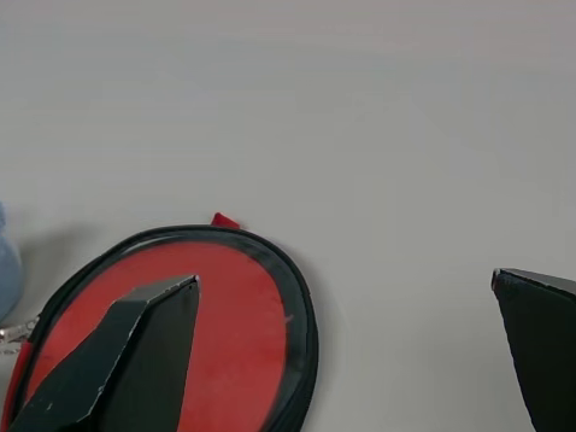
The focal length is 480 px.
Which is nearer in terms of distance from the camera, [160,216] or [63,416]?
[63,416]

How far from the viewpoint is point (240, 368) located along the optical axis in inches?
10.50

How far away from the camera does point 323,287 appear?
31.0cm

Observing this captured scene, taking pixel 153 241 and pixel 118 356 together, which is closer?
pixel 118 356

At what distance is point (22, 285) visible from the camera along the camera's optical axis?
0.310 meters

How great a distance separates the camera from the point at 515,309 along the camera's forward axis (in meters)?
0.092

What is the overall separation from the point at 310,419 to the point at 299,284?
8.2 cm

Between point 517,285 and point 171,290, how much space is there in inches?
2.60

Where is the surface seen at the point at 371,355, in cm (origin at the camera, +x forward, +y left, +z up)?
(27.2, -4.9, -8.1)

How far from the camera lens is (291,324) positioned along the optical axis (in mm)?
282

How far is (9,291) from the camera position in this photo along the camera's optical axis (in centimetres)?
30.0

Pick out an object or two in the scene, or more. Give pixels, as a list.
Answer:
- case (222,345)

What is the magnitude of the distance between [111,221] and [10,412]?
0.153 meters

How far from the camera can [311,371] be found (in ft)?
0.871

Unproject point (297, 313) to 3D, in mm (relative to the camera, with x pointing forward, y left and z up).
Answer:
(287, -6, -59)

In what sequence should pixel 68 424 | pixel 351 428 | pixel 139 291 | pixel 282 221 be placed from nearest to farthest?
pixel 68 424, pixel 139 291, pixel 351 428, pixel 282 221

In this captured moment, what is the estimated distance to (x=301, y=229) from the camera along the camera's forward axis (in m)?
0.345
